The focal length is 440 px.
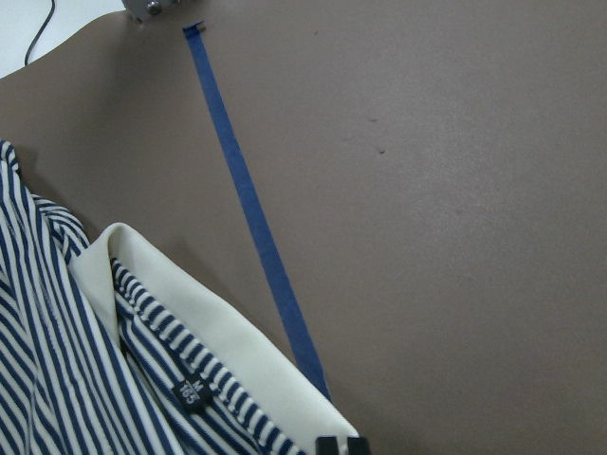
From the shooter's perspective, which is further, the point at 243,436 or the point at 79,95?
the point at 79,95

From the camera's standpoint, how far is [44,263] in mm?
233

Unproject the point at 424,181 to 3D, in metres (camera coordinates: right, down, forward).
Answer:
(0.058, -0.022, 0.214)

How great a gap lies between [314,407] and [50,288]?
150 millimetres

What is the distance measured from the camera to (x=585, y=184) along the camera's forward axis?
0.193m

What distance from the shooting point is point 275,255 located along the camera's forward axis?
219 millimetres

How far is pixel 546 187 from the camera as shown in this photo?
0.197 meters

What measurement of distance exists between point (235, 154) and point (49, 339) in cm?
13.5

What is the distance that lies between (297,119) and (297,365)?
13.5 centimetres

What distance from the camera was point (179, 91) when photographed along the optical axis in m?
0.286

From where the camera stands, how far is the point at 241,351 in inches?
7.47

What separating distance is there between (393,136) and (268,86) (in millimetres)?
87

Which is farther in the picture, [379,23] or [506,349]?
[379,23]

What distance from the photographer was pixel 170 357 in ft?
0.652

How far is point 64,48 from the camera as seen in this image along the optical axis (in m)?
0.340

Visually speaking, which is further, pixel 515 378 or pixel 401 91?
pixel 401 91

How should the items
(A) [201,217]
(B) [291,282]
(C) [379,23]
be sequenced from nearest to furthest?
(B) [291,282]
(A) [201,217]
(C) [379,23]

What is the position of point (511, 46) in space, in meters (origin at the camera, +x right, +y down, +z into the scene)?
(0.110, -0.096, 0.234)

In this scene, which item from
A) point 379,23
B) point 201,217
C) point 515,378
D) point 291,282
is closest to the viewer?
point 515,378

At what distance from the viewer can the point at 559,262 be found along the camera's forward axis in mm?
183

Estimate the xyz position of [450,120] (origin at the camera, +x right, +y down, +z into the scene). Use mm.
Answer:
(75, -54, 225)

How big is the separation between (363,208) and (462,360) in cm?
8.2

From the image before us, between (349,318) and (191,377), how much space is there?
0.243 ft
